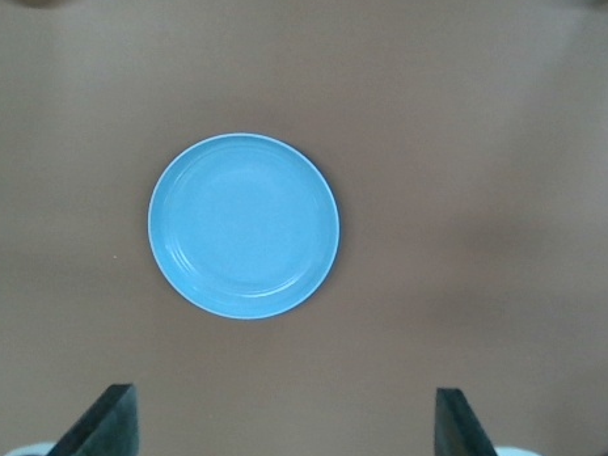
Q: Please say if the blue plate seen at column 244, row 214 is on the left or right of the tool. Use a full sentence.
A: With respect to the fingers, the blue plate seen at column 244, row 214 is located on the left.
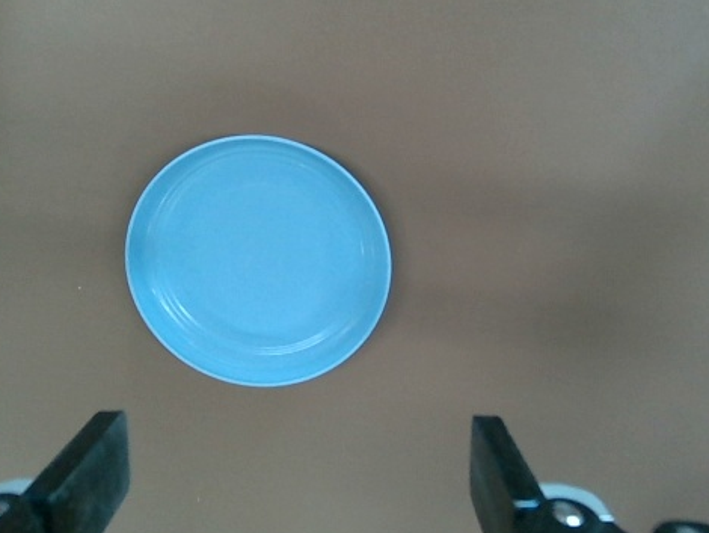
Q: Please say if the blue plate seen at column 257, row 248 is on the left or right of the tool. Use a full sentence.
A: With respect to the fingers, the blue plate seen at column 257, row 248 is located on the left.
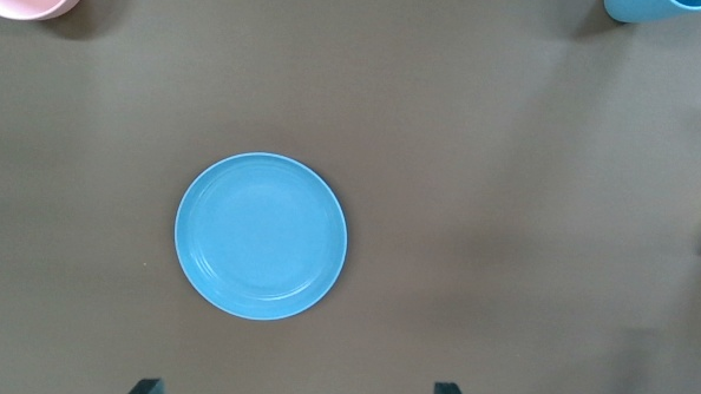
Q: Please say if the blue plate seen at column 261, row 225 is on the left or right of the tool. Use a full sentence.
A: With respect to the fingers, the blue plate seen at column 261, row 225 is located on the left.
